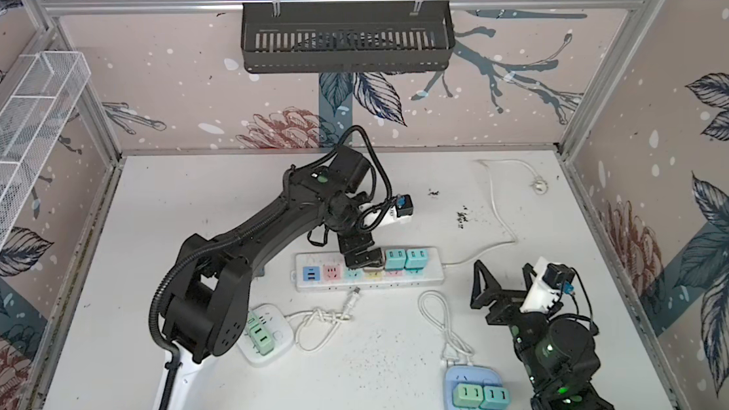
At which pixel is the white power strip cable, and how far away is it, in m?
(488, 224), 1.083 m
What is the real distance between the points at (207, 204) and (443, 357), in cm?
61.9
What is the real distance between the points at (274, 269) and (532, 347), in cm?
51.8
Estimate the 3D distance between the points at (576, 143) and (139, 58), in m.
1.097
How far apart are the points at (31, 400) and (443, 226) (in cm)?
90.2
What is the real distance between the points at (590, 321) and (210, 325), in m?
0.510
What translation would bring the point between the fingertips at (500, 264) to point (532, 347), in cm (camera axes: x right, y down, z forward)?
0.0, 10.4, -12.0
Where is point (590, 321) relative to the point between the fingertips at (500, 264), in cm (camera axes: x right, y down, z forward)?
5.7, 5.2, -16.9
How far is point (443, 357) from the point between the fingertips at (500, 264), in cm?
20.9
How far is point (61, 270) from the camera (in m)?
1.065
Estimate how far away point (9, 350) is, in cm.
87.1
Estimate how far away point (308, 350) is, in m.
0.899
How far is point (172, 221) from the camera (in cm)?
110.2
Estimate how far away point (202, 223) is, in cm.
109.8
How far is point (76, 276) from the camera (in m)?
1.064
